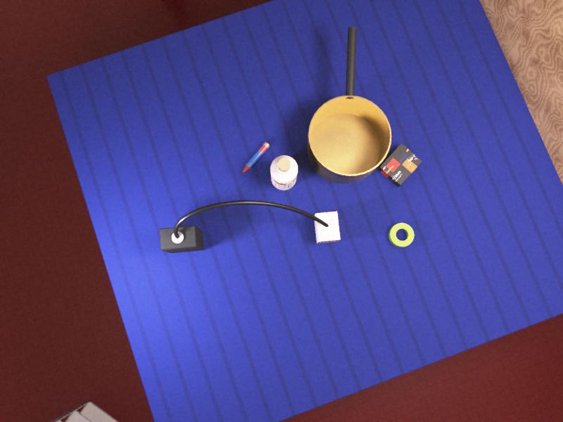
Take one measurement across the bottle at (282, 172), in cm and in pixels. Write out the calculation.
True span ≈ 6.2 cm
Endpoints: (271, 172), (297, 172)
Span in the image = 297 - 271 = 26 px
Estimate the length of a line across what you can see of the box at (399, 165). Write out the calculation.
True span ≈ 9.0 cm
Endpoints: (388, 178), (411, 152)
Span in the image = sqrt((411 - 388)^2 + (178 - 152)^2) = 35 px
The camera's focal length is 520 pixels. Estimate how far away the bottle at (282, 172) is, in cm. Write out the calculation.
Depth = focal length * true span / span in the image = 520 * 6.2 / 26 = 124.0 cm
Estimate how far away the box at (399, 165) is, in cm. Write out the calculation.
Depth = focal length * true span / span in the image = 520 * 9.0 / 35 = 133.7 cm
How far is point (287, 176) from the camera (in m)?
1.228
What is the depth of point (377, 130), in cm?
134.3
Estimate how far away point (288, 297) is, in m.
1.301
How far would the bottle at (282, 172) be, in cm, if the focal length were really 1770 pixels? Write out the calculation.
Depth = focal length * true span / span in the image = 1770 * 6.2 / 26 = 422.1 cm
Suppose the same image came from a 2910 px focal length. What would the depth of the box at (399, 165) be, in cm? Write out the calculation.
Depth = focal length * true span / span in the image = 2910 * 9.0 / 35 = 748.3 cm
